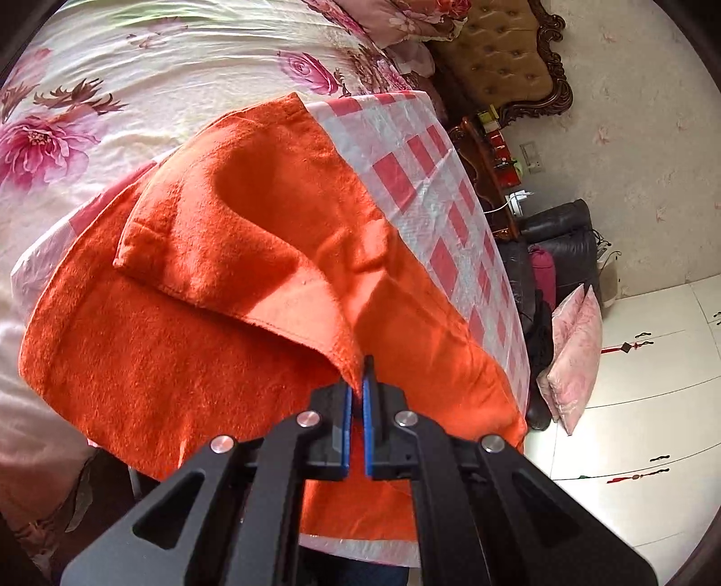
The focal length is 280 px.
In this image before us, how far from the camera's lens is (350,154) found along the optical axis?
0.716 feet

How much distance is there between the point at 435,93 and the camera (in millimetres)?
1005

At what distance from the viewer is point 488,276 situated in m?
0.457

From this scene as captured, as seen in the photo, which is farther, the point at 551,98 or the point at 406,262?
the point at 551,98

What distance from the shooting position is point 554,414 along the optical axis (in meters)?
1.077

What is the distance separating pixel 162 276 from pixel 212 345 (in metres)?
0.039

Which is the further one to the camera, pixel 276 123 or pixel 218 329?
pixel 276 123

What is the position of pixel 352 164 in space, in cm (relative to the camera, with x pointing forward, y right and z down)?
(21.8, -0.6, -11.2)

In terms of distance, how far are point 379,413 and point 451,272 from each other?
10.89 inches

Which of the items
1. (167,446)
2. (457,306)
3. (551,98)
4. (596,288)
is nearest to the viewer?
(167,446)

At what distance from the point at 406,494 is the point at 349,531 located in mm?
64

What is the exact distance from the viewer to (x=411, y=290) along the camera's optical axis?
212 mm

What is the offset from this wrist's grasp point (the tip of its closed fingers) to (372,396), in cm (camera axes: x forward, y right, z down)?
(-4.2, 0.5, -0.2)

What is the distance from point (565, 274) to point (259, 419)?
4.811ft

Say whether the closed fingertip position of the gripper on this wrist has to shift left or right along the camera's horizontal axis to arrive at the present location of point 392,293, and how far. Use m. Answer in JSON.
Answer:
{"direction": "right", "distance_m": 0.023}

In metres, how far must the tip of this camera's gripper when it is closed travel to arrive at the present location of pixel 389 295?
0.072

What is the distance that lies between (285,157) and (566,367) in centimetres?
123.5

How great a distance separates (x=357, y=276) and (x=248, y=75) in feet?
1.193

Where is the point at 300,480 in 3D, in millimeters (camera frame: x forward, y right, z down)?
(57, -14, 45)

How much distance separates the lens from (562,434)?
3.397 ft

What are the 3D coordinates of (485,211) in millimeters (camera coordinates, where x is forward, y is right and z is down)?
(1062, 535, -366)

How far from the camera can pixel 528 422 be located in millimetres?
1107

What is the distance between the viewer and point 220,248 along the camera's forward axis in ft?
0.347

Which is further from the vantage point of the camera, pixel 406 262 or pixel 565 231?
pixel 565 231

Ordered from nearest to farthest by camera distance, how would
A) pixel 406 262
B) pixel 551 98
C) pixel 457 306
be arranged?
1. pixel 406 262
2. pixel 457 306
3. pixel 551 98

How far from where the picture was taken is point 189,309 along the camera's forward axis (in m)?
0.107

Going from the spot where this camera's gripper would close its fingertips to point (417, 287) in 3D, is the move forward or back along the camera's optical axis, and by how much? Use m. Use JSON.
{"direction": "forward", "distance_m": 0.091}
